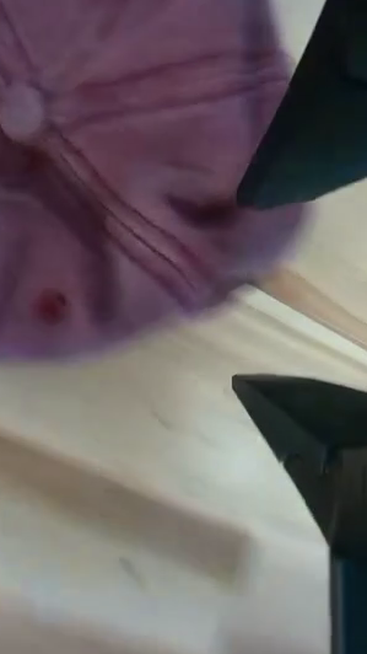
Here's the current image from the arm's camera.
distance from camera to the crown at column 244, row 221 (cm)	16.5
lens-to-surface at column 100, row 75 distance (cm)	15.2
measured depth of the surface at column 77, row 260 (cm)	14.3
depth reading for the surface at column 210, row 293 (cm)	16.0
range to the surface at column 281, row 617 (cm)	15.3
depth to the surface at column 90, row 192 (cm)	14.7
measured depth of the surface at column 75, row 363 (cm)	14.0
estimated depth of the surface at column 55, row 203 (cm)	14.2
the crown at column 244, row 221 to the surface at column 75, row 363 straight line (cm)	8.9
